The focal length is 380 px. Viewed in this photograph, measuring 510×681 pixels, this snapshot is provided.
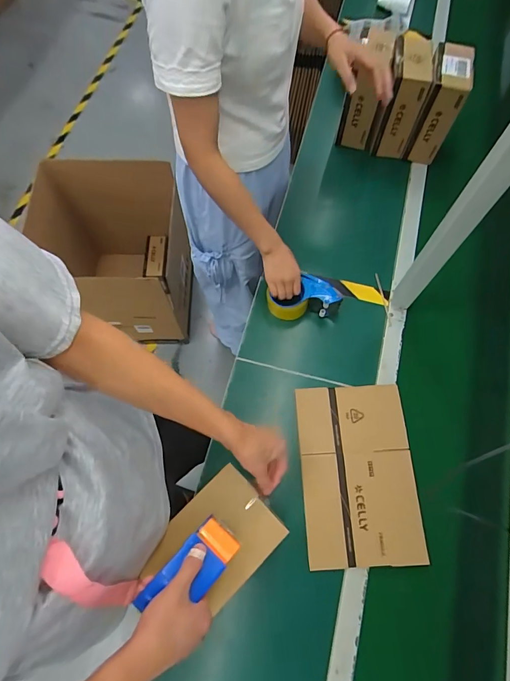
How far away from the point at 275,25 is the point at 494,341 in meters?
0.749

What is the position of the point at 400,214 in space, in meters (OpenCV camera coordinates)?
(0.418, -0.360, 1.091)

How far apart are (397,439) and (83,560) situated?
0.585m

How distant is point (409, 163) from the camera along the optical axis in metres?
1.047

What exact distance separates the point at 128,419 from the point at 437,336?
29.05 inches

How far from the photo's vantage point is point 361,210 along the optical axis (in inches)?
45.47

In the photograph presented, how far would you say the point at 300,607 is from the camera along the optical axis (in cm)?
65.6

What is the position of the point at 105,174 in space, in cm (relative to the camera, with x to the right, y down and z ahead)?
(-54.1, -59.7, 140.6)

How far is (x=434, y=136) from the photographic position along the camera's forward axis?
97.0 cm

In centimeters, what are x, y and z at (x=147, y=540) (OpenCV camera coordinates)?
(-14.0, 26.0, 48.0)

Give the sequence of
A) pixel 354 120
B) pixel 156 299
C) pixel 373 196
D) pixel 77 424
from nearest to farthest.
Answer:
pixel 77 424, pixel 354 120, pixel 373 196, pixel 156 299

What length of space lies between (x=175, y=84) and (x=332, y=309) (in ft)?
1.611

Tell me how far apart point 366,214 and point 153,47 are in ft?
2.549

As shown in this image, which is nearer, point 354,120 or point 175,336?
point 354,120

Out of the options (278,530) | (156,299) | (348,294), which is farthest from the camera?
(156,299)

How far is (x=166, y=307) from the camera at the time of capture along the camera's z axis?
136.8 cm

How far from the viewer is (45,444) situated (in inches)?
12.24

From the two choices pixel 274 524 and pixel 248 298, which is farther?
pixel 248 298

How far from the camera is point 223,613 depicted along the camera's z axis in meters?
0.680

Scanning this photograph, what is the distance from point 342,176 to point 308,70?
835mm

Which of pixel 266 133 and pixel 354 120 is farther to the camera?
pixel 354 120

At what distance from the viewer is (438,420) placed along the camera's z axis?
3.147 ft

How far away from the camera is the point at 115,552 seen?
427 millimetres
